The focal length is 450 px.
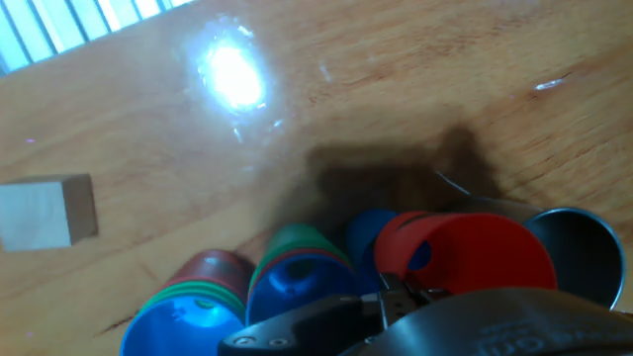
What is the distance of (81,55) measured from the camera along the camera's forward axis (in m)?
0.355

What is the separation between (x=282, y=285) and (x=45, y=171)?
215 mm

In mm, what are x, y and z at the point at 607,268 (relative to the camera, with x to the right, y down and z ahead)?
(192, 60, 302)

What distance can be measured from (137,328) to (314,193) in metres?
0.177

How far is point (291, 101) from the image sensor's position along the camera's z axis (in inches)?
14.93

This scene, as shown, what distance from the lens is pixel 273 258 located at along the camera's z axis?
0.937 ft

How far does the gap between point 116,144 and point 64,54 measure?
0.079 meters

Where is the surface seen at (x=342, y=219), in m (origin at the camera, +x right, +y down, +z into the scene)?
(0.018, 0.035, 0.399)

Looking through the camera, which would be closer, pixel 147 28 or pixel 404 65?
pixel 147 28

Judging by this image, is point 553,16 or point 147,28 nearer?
point 147,28

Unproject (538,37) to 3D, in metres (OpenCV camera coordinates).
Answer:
(0.191, -0.126, 0.397)

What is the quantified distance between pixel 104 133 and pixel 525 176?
0.369m

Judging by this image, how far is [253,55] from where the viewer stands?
1.216 ft

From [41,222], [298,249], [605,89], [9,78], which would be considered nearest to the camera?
[298,249]

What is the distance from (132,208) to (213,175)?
0.072 meters

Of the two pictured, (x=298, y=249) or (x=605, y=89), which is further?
(x=605, y=89)

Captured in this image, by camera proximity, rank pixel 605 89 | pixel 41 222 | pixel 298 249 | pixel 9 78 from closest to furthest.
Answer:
1. pixel 298 249
2. pixel 41 222
3. pixel 9 78
4. pixel 605 89

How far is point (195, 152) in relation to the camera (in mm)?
376

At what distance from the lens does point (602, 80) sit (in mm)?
410

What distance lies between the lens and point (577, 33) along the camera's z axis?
15.78 inches

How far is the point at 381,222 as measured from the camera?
0.327 m

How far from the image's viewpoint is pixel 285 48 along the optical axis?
1.223 ft

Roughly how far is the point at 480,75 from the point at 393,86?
0.259 feet
